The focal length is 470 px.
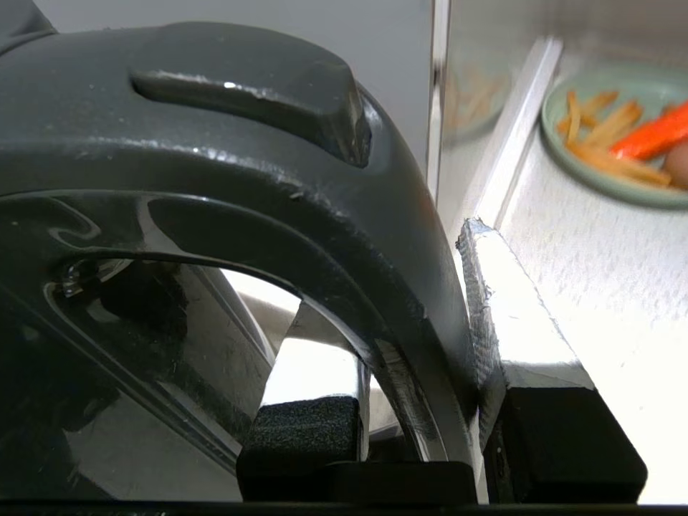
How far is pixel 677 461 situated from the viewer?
0.25 meters

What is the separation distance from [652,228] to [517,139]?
0.14 meters

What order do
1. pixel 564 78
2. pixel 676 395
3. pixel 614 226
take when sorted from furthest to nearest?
pixel 564 78 > pixel 614 226 > pixel 676 395

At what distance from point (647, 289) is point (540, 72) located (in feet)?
0.77

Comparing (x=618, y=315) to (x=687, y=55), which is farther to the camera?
(x=687, y=55)

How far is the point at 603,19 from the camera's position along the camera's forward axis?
43.2cm

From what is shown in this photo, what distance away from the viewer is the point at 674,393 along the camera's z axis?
273 mm

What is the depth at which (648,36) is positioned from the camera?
16.73 inches

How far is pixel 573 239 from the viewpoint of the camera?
1.180ft

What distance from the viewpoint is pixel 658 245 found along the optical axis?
346 mm

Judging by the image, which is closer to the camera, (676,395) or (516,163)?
(676,395)

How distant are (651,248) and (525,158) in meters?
0.13

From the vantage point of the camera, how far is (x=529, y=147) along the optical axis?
0.43 m

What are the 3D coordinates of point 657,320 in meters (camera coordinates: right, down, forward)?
(0.217, 0.043, 0.305)

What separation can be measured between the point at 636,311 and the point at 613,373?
0.182ft

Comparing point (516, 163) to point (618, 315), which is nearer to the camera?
point (618, 315)

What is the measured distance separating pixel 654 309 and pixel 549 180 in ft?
0.47

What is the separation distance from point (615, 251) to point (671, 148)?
0.396ft

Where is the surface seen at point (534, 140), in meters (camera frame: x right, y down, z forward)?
(0.182, -0.112, 0.433)

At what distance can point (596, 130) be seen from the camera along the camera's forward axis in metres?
0.41

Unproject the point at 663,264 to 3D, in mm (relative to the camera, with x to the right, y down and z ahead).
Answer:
(241, 5, 334)

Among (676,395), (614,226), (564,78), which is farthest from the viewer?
(564,78)

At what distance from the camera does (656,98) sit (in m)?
0.43
